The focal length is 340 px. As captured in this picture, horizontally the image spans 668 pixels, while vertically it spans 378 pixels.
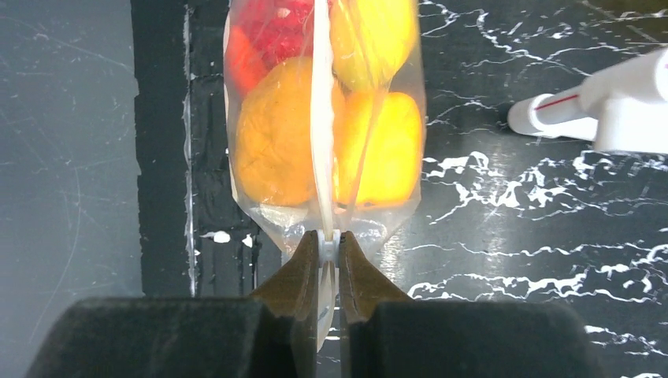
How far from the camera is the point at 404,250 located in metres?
0.363

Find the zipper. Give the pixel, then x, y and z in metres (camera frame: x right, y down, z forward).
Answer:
(321, 119), at (-0.005, -0.028, 0.131)

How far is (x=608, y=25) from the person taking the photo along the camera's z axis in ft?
1.141

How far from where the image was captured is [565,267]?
1.204 ft

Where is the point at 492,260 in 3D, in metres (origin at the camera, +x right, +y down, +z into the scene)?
(0.170, 0.073, 0.365)

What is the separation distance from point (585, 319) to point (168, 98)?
0.505 meters

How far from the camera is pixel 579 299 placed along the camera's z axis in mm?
370

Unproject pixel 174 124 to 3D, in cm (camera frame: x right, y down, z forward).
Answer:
(-16.5, -7.0, 35.0)

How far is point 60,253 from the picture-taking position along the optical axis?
14.11 inches

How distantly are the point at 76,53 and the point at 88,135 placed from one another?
84 millimetres

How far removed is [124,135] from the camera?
13.77 inches

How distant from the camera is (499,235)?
36.3cm

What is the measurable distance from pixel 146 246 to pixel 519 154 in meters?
0.405

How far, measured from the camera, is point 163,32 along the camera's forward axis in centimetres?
34.3

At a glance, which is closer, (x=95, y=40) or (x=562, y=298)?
(x=95, y=40)

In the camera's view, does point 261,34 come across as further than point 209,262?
No

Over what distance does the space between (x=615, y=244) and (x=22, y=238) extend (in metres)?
0.634
